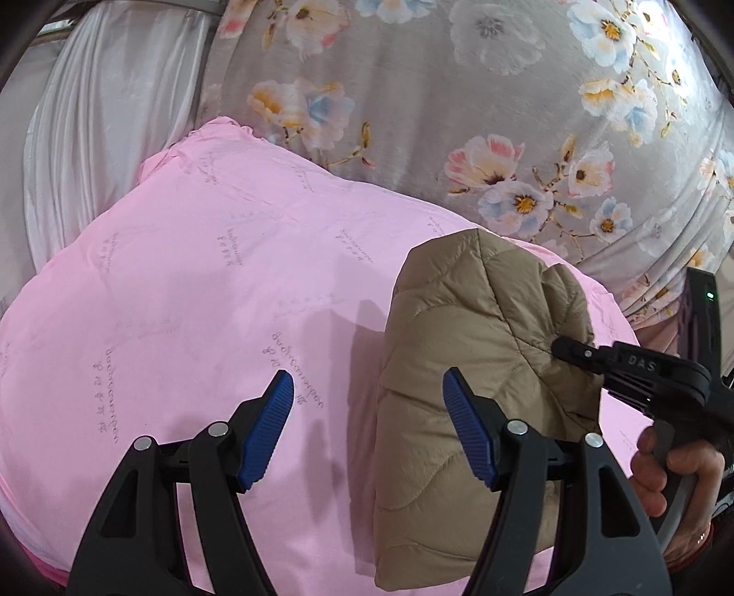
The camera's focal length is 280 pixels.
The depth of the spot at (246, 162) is 20.4 inches.
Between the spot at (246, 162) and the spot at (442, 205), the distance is 20.4 inches.
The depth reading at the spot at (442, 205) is 28.9 inches.
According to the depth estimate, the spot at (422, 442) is 6.7 inches from the camera.
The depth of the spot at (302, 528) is 7.5 inches.
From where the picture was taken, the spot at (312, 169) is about 25.4 inches away.
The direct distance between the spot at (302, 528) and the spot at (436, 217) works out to 26.4 inches.
